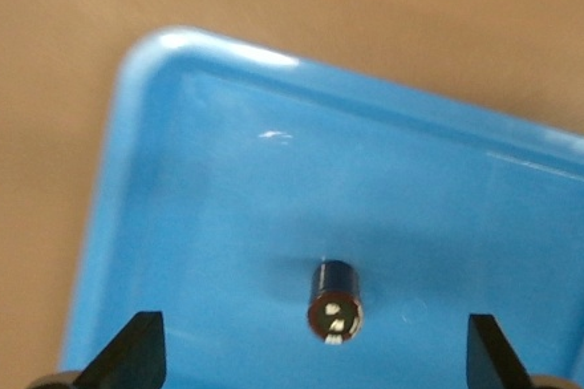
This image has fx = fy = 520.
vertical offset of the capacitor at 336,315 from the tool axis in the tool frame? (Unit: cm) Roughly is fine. In the tool frame, the vertical correction needed to align with the capacitor at 336,315 is 3 cm down.
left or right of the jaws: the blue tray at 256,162 Left, I think.
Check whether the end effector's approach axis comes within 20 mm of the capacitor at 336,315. Nope
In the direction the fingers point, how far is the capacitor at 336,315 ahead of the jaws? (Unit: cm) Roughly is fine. The capacitor at 336,315: 10 cm.
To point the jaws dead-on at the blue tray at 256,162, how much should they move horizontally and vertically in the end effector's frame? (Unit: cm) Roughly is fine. The gripper should go 4 cm left and 4 cm up.
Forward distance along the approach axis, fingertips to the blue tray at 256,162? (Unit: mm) About 141 mm.
